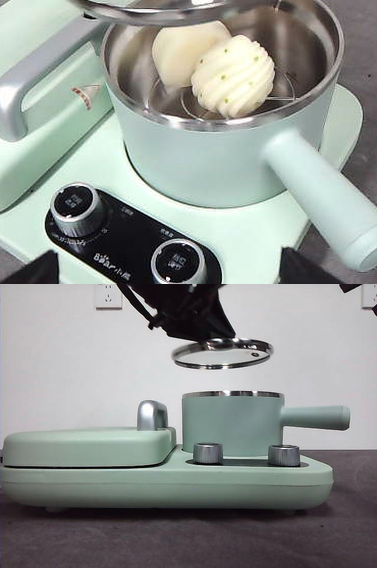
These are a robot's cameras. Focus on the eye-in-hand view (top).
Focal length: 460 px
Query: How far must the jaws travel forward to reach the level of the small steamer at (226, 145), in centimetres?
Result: 14.8
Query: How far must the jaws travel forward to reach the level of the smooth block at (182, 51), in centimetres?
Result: 22.8
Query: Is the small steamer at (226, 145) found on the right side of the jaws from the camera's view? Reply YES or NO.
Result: YES.
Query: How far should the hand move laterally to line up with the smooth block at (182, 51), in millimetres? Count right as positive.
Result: 11
